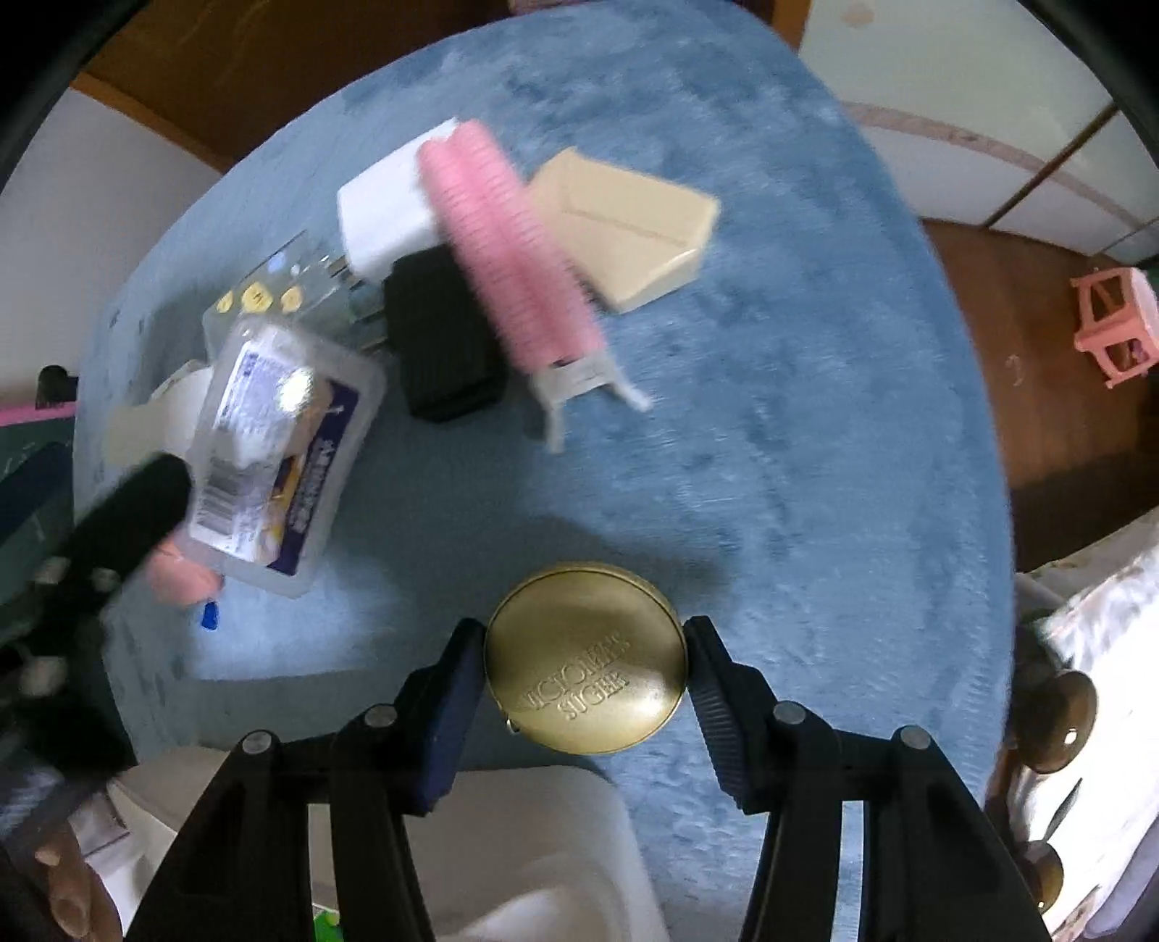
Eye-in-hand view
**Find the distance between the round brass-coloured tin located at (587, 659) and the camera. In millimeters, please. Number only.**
103

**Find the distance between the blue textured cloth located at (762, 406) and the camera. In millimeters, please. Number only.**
130

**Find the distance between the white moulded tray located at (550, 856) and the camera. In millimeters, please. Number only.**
84

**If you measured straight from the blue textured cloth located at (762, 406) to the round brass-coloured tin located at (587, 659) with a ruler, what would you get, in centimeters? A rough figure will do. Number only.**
9

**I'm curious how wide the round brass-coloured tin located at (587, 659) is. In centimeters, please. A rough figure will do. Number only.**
5

